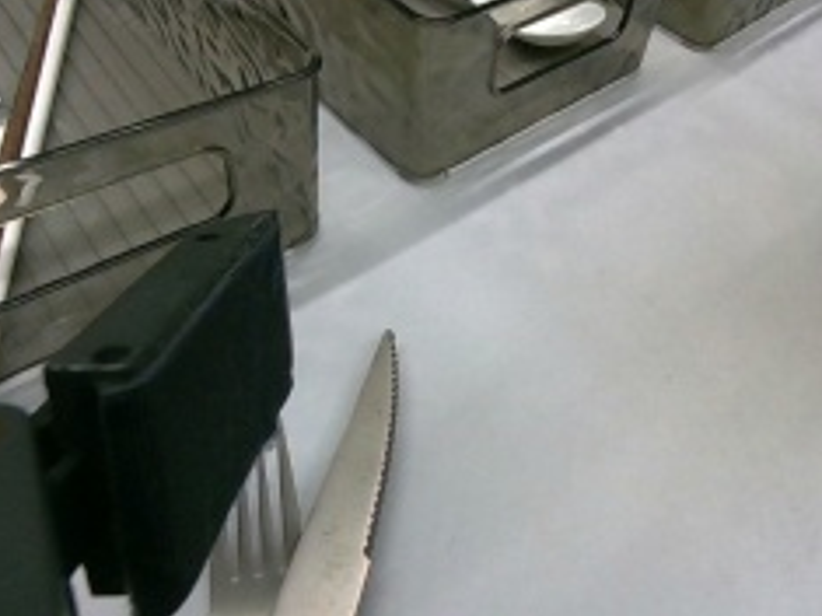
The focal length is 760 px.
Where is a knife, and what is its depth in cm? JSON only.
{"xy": [323, 579], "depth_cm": 19.6}
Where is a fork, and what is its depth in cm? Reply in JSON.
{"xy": [246, 558], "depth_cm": 19.4}
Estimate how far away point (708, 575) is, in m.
0.214
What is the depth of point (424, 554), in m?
0.207
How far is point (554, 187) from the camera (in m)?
0.315
